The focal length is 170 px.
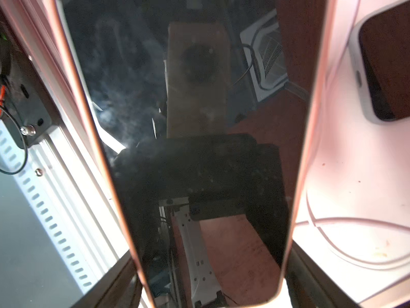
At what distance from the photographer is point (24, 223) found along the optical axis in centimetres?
26.1

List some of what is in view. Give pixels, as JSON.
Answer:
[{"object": "phone", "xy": [209, 107]}]

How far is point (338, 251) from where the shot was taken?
6.06 inches

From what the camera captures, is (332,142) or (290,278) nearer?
(290,278)

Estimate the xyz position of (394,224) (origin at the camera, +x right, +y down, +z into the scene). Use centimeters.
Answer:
(15.8, 5.5, 13.8)

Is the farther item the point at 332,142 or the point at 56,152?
the point at 56,152

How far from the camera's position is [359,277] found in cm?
15.3

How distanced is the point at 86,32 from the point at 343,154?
0.175 metres

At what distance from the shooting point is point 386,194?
135 millimetres

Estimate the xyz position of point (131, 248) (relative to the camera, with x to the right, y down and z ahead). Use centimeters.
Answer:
(-2.9, 3.5, 7.1)

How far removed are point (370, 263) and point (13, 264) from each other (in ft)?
1.539

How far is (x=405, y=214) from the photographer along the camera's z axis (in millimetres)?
134

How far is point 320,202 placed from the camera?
0.491 feet

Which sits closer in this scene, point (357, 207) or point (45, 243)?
point (357, 207)

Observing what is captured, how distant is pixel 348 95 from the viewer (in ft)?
0.423

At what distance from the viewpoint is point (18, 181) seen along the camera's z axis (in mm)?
246

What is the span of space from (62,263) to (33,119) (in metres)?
0.189
